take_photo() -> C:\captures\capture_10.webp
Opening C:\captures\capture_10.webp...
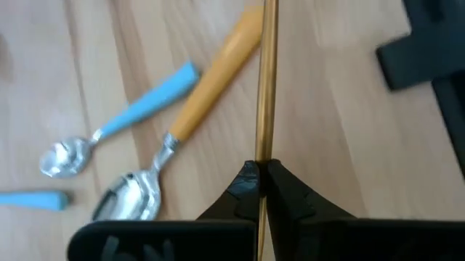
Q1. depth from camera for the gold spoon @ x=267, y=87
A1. approximately 105 millimeters

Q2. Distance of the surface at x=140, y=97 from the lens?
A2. approximately 177 millimeters

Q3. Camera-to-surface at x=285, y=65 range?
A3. approximately 142 millimeters

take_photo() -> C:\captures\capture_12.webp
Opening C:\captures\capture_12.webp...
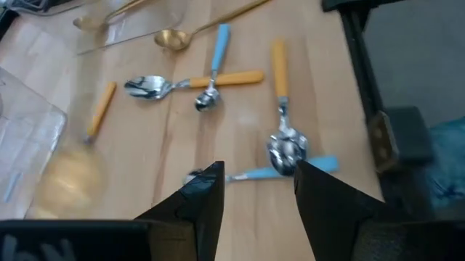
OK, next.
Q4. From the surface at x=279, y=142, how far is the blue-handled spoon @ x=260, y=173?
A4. approximately 37 millimeters

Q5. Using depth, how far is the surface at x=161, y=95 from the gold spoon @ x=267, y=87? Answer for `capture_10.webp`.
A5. approximately 85 millimeters

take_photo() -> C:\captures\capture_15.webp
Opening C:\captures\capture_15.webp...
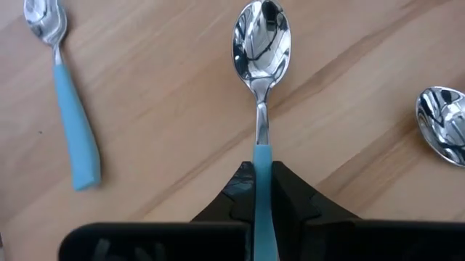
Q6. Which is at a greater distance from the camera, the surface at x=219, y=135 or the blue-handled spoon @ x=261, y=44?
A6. the surface at x=219, y=135

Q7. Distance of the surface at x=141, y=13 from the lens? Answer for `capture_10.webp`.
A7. approximately 181 millimeters

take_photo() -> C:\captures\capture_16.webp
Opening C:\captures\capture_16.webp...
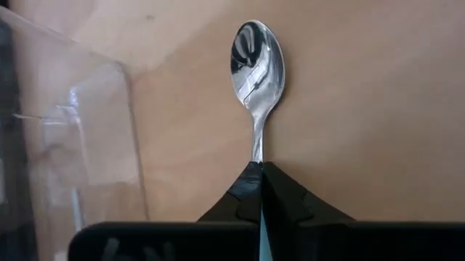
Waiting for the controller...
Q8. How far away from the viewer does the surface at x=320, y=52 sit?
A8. approximately 99 millimeters

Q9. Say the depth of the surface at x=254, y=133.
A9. approximately 108 millimeters

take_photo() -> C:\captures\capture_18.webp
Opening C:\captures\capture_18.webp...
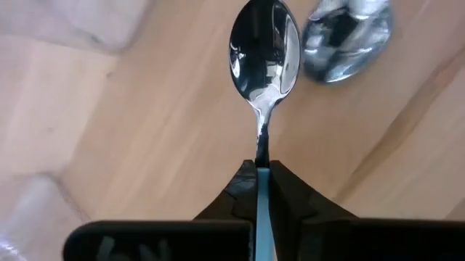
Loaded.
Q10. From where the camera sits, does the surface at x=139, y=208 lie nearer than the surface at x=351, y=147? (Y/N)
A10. N

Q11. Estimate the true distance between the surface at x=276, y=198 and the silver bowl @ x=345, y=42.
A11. approximately 98 millimeters

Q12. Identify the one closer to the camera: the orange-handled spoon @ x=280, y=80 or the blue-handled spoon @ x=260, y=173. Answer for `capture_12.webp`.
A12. the blue-handled spoon

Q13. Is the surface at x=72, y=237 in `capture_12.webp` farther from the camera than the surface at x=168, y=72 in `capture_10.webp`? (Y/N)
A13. N

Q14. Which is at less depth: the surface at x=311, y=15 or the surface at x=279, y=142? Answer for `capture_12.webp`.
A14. the surface at x=279, y=142

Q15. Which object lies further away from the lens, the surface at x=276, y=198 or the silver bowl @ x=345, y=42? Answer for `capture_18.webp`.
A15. the silver bowl @ x=345, y=42

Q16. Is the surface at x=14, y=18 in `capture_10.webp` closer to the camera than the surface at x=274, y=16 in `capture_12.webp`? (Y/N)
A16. Y

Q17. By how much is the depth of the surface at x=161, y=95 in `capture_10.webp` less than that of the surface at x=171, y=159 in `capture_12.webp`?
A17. 121 millimeters

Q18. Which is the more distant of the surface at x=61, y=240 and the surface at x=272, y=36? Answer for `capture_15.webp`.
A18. the surface at x=61, y=240

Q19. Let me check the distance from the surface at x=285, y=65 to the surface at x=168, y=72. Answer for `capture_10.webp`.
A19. approximately 83 millimeters

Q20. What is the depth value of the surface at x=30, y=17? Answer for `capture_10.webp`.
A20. approximately 225 millimeters

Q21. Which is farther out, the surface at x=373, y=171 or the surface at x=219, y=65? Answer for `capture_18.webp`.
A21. the surface at x=219, y=65

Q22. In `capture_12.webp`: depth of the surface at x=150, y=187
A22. approximately 272 millimeters

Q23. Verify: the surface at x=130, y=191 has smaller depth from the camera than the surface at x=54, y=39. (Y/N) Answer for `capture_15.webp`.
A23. Y

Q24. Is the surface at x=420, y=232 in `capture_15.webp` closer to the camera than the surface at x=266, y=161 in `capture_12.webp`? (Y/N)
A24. Y

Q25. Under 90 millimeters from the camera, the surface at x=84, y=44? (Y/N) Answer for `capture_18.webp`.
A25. N

